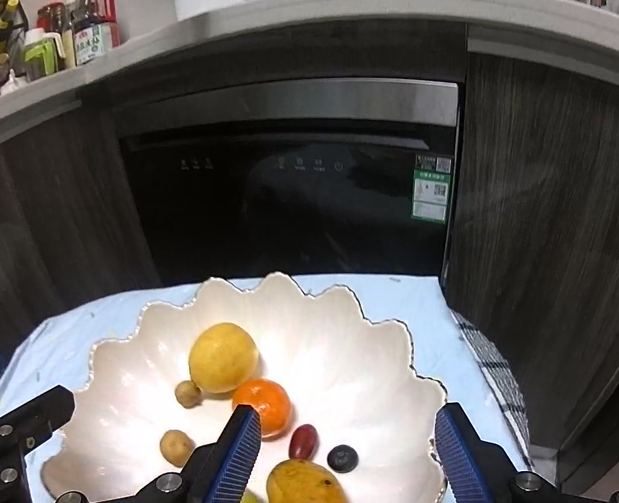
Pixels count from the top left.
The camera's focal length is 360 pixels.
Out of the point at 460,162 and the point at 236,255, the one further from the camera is the point at 236,255.
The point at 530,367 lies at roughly 465 millimeters from the camera.
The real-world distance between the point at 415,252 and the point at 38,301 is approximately 644 millimeters.
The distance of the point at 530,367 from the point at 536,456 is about 276 millimeters.
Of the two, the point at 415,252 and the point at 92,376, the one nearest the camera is the point at 92,376.
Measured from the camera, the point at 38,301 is 524 millimeters away.
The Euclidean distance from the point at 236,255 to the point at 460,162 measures 394 millimeters.
